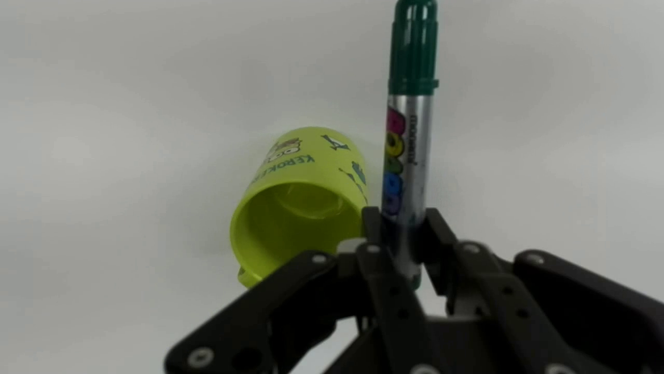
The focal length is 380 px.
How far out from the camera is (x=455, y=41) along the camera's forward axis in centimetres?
26.1

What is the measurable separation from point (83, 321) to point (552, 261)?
462 mm

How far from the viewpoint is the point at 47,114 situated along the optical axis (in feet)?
0.985

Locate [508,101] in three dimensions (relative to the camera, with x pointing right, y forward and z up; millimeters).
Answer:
(128, 278, 64)

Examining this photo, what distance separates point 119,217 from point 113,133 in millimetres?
82

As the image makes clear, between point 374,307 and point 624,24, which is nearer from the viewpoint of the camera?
point 374,307

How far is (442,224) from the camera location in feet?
0.494

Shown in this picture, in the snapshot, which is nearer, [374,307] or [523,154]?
[374,307]

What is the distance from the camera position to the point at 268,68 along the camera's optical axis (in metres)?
0.276

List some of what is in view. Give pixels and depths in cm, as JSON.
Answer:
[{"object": "lime-green cup", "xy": [323, 163], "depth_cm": 23.0}, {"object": "marker", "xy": [410, 130], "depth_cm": 14.2}]

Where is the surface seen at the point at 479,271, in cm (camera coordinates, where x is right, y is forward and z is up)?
(4.3, 11.1, -2.4)

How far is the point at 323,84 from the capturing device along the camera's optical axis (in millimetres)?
279

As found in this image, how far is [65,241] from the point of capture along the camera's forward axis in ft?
1.182

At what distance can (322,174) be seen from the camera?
21.6 cm

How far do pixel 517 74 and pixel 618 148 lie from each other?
103 mm

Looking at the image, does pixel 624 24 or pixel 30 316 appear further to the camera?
pixel 30 316

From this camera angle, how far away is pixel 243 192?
326 millimetres

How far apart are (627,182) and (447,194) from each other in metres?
0.141
